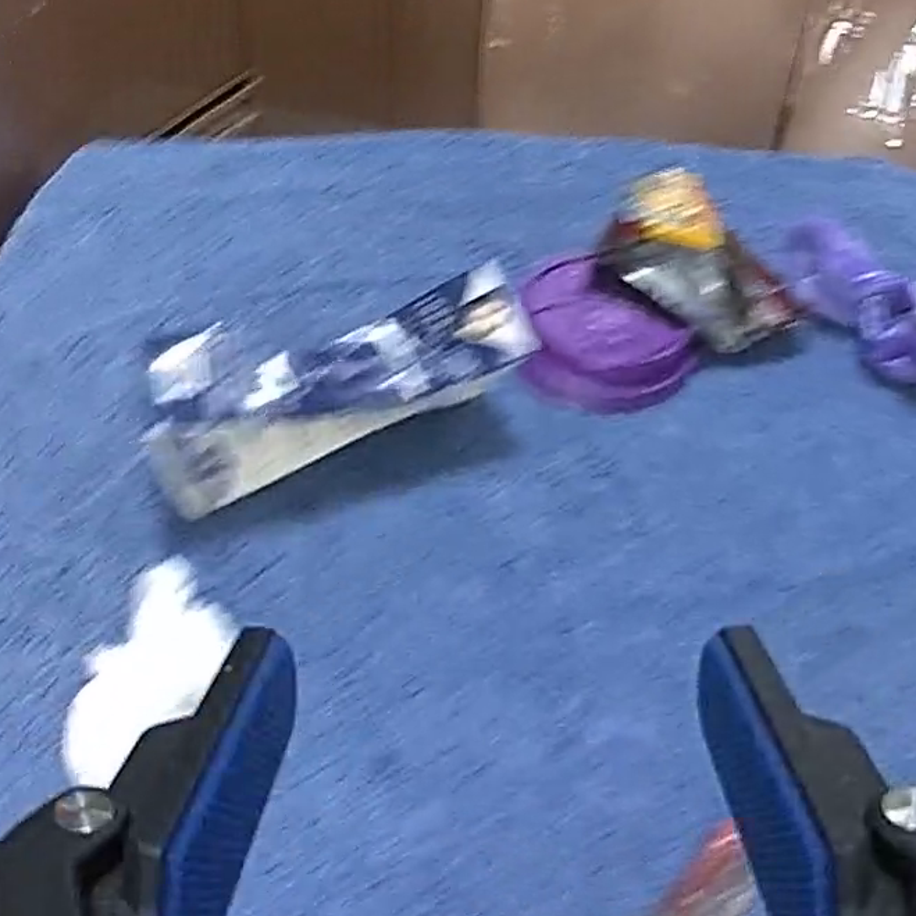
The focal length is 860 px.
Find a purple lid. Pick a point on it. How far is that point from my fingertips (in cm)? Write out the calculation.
Where the fingertips would meet: at (495, 640), depth: about 13.1 cm
Purple lid: at (599, 350), depth: about 33.2 cm
Ahead = object depth - fingertip depth = 33.2 - 13.1 = 20.1 cm
Right of the fingertips: about 4.0 cm
Down from the fingertips: about -6.1 cm
Straight-line distance = sqrt(ahead^2 + right^2 + down^2) = sqrt(20.1^2 + 4.0^2 + (-6.1)^2) = 21.4 cm
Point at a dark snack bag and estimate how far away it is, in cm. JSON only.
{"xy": [698, 267], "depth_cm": 34.1}
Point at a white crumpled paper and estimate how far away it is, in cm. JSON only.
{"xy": [141, 677], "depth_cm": 20.8}
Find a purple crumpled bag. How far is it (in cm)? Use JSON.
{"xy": [894, 316], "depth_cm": 35.9}
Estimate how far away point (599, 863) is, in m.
0.208
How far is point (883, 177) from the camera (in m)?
0.513
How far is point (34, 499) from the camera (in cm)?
27.5
